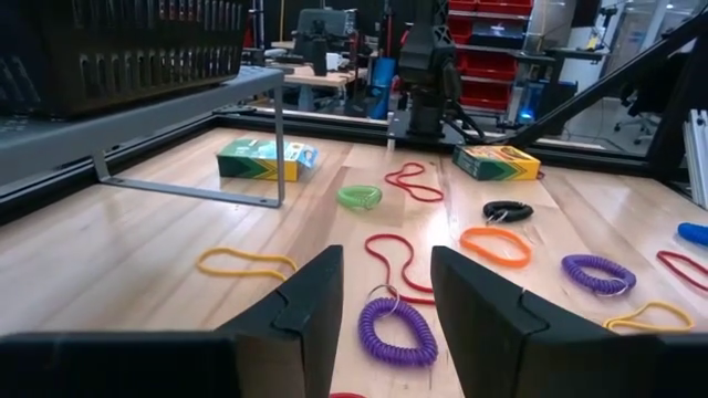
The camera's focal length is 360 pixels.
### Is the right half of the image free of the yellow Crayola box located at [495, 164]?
no

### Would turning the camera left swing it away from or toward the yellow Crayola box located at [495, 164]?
away from

